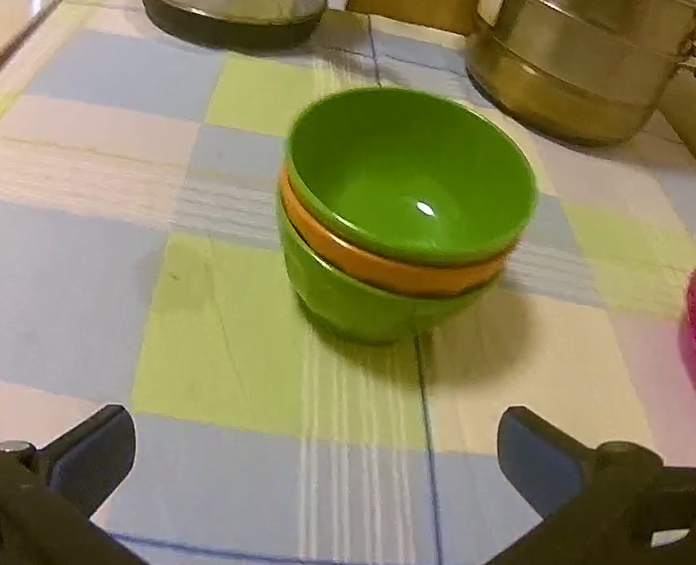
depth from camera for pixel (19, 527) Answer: Approx. 6.9 centimetres.
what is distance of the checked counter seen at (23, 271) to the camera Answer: Approx. 35.7 centimetres.
